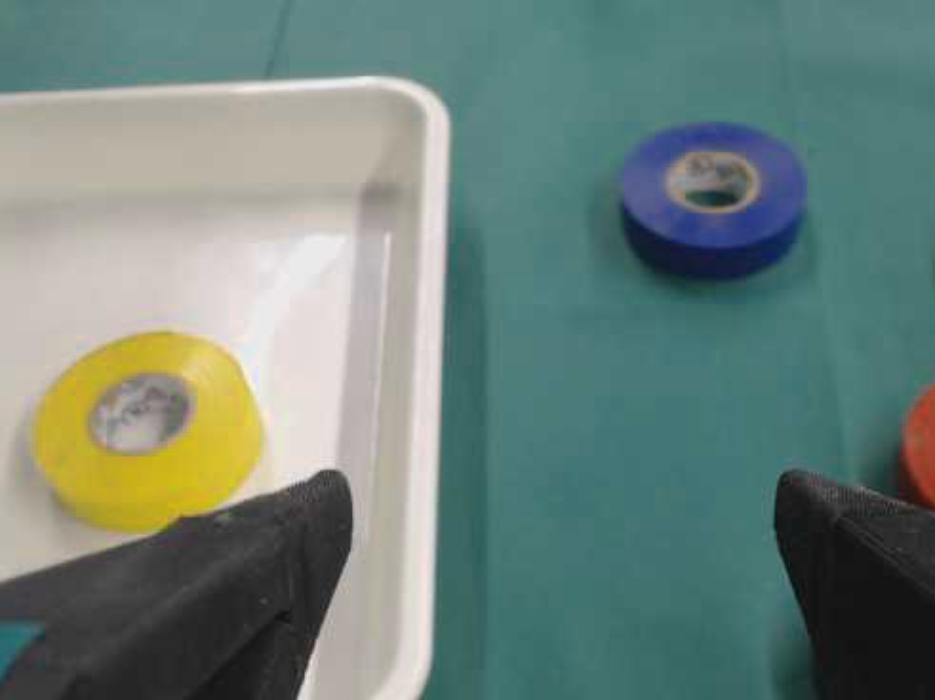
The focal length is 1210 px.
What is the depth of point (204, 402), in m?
0.418
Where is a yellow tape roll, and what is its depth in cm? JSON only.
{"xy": [147, 438], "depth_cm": 42.7}
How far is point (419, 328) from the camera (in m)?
0.413
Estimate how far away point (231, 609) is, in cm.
12.0
